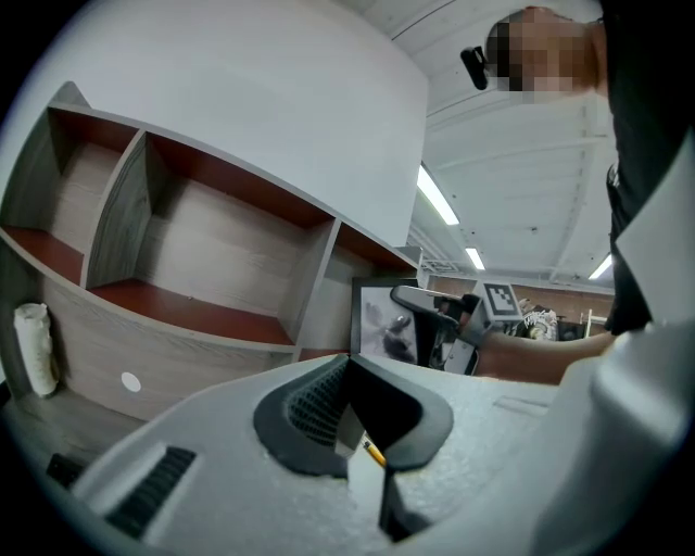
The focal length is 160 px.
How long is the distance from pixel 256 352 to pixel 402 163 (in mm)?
742

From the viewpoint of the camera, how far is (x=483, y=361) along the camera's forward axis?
0.166 m

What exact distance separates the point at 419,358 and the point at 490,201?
2.868 meters

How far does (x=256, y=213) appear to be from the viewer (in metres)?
0.285

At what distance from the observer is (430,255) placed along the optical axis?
4401 mm

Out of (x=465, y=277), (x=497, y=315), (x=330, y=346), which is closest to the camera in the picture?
(x=497, y=315)

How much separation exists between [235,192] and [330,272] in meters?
0.261

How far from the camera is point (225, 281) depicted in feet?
0.862

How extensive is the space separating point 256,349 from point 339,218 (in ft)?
0.730

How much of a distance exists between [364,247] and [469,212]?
2.972 m

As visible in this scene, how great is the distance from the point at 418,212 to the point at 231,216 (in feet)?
10.442

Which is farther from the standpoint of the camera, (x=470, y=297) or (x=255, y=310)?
(x=255, y=310)

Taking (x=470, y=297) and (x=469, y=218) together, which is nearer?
(x=470, y=297)

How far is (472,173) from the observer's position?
1.572 metres

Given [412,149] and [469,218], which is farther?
[469,218]

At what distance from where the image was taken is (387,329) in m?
0.239

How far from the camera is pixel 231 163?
15.3cm

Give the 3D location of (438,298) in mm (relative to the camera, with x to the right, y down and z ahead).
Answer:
(125, 31, 212)

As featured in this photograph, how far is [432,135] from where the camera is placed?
52.14 inches

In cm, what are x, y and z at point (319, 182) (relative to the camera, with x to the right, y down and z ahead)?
(-6.8, -22.0, 35.4)

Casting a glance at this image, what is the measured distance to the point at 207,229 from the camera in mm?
238

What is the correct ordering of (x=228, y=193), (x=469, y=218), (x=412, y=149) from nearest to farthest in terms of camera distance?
(x=228, y=193)
(x=412, y=149)
(x=469, y=218)

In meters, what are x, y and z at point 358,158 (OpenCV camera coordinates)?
(0.030, -0.340, 0.412)
